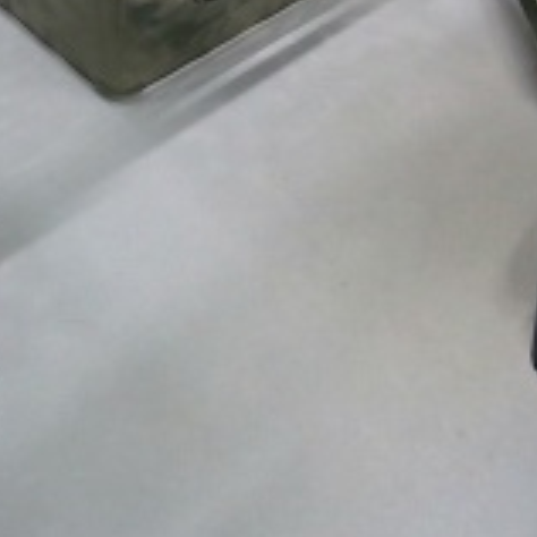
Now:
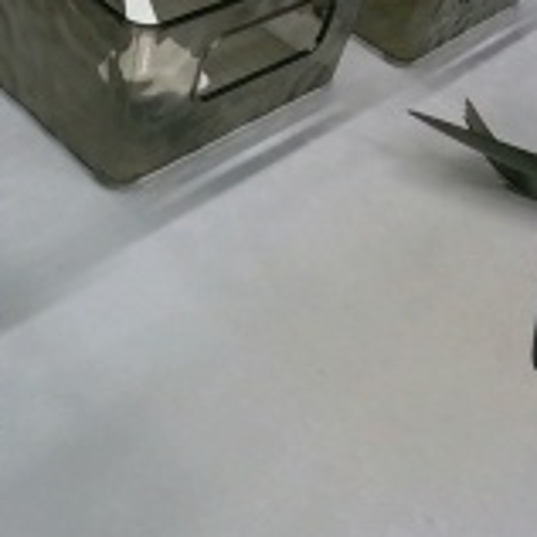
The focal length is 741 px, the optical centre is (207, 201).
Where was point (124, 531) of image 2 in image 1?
[139, 456]
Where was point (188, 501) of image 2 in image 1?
[206, 422]
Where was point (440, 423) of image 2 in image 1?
[471, 331]
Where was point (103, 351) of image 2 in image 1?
[112, 272]
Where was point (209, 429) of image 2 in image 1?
[225, 348]
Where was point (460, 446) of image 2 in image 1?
[493, 355]
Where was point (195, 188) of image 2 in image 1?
[204, 96]
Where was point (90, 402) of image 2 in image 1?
[99, 326]
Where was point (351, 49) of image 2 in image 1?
out of view
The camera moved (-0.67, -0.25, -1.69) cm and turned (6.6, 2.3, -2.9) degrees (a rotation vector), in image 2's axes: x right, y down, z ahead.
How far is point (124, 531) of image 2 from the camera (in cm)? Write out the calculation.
In image 1: (139, 456)
Lens distortion: small
With the camera's turn undone = (139, 456) rotated by (-6.6, -2.3, 2.9) degrees = (89, 553)
Disparity in x = 89 - 124 = -35 px
Pixels from centre = 89 - 207 = -118 px
Depth = (focal length * move right - pixels from centre * move ahead) / disparity = (741 * (-0.67) - (-118) * (-1.69)) / (-35) = (-496.47 - 199.42) / (-35) = -695.89 / (-35) = 19.9 cm
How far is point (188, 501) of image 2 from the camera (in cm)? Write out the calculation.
In image 1: (206, 422)
Lens distortion: small
With the camera's turn undone = (206, 422) rotated by (-6.6, -2.3, 2.9) degrees = (162, 518)
Disparity in x = 162 - 188 = -26 px
Pixels from centre = 162 - 207 = -45 px
Depth = (focal length * move right - pixels from centre * move ahead) / disparity = (741 * (-0.67) - (-45) * (-1.69)) / (-26) = (-496.47 - 76.05) / (-26) = -572.52 / (-26) = 22.0 cm
